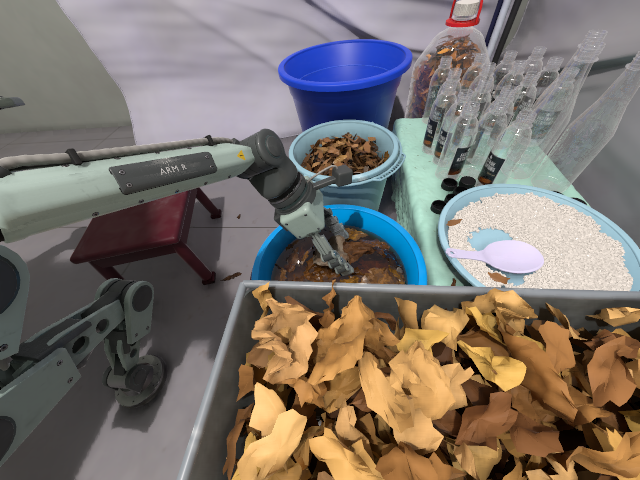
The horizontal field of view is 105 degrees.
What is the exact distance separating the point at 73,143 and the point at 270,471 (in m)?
1.761

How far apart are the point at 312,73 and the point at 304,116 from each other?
0.229 metres

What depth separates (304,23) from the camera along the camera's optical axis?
0.843 m

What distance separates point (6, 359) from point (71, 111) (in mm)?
1609

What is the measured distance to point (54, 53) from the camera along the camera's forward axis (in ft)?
3.518

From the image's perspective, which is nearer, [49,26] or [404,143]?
[404,143]

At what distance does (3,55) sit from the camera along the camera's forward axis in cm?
109.6

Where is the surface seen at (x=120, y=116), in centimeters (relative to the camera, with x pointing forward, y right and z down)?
(127.6, -104.1, -64.5)

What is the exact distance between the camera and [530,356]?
166 mm

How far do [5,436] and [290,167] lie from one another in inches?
16.72

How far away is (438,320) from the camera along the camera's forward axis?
0.202m

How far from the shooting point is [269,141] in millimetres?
290

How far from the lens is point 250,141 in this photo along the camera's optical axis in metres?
0.290

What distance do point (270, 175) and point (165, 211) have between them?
0.375 metres

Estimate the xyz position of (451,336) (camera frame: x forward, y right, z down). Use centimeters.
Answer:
(19.2, 10.3, 7.6)

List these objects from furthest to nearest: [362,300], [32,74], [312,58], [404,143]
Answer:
[32,74], [312,58], [404,143], [362,300]

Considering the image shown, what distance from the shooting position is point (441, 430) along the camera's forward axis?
0.551ft

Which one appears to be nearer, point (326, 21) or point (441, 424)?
point (441, 424)

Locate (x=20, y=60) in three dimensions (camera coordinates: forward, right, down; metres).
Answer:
(1.106, -1.356, -0.813)

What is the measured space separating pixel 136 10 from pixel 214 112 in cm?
37.7

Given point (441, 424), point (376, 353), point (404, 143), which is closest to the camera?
point (441, 424)

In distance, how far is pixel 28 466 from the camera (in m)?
0.435

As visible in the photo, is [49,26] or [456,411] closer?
[456,411]
